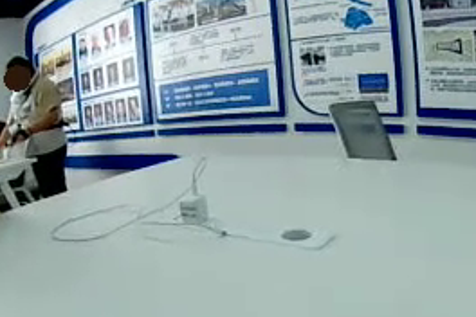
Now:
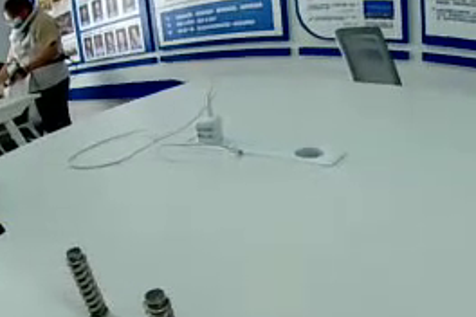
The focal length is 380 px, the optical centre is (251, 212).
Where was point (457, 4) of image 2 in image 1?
[450, 74]
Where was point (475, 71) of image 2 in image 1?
[469, 141]
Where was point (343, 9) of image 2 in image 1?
[338, 84]
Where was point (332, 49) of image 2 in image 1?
[327, 125]
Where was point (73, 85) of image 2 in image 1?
[70, 153]
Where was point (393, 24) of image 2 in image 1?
[388, 97]
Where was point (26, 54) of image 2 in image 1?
[26, 117]
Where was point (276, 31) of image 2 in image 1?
[272, 107]
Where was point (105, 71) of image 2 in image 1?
[103, 140]
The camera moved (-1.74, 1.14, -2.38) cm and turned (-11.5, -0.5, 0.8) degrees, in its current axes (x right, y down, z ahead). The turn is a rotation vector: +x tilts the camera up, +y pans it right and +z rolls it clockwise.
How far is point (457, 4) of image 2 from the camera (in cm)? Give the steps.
In image 1: (450, 74)
Lens distortion: too large to triangulate
Depth ≈ 156.5 cm
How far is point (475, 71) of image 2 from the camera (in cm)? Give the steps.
In image 1: (469, 141)
Lens distortion: too large to triangulate
Depth ≈ 169.5 cm
